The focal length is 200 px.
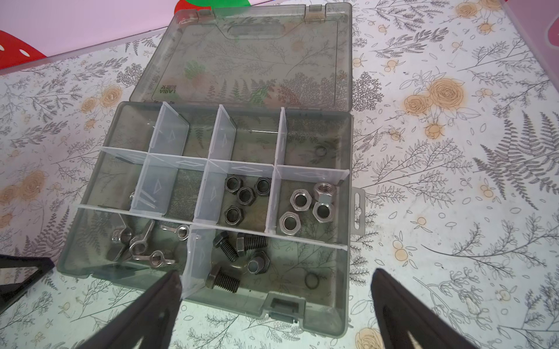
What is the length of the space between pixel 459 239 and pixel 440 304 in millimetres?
65

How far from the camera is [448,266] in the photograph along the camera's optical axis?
0.204 m

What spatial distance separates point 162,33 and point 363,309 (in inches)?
19.80

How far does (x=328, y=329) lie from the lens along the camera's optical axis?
0.166 m

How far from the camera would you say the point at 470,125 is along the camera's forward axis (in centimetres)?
24.1

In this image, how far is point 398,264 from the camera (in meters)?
0.210

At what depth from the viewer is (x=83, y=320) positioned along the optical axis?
0.239 metres

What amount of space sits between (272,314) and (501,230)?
0.823 ft

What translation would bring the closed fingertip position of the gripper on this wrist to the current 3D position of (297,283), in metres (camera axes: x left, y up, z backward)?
(-0.023, -0.066, -0.122)

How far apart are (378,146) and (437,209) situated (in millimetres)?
91

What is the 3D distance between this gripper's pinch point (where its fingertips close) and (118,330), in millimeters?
61

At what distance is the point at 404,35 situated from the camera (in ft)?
0.952

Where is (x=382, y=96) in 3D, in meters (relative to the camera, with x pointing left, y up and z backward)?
(-0.145, 0.095, -0.268)

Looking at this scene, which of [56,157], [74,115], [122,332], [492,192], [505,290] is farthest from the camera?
[74,115]

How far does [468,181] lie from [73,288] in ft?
1.632

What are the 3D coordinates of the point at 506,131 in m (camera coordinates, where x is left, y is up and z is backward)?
(-0.274, 0.044, -0.233)

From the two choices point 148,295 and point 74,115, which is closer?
point 148,295

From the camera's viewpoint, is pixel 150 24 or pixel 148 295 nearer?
pixel 148 295

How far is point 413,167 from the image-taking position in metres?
0.236

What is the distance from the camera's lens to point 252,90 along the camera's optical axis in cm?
29.8

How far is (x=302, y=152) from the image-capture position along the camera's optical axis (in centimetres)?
25.8

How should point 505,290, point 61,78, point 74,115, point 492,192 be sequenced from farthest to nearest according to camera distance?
1. point 61,78
2. point 74,115
3. point 492,192
4. point 505,290

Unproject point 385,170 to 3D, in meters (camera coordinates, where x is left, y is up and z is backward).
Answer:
(-0.133, 0.001, -0.239)

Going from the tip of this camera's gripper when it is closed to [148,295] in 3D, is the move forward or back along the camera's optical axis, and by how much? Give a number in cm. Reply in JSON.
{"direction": "back", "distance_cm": 1.9}

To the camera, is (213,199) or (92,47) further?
(92,47)

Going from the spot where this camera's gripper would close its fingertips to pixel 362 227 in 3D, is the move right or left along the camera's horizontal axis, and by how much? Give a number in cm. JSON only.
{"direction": "right", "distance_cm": 9.8}

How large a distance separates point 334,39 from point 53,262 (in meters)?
0.498
